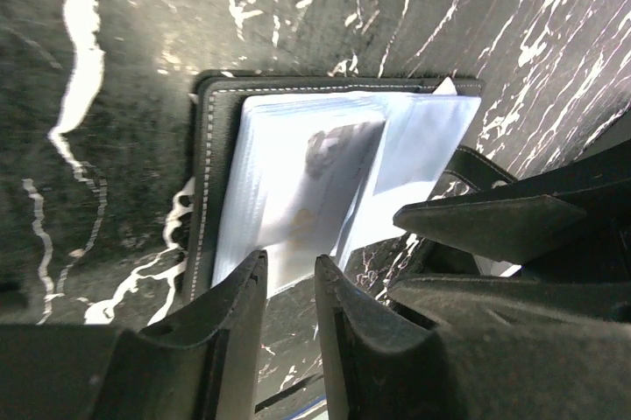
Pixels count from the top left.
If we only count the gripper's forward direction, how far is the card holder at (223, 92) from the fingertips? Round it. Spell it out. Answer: Two centimetres
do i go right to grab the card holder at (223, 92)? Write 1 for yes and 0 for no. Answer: 0
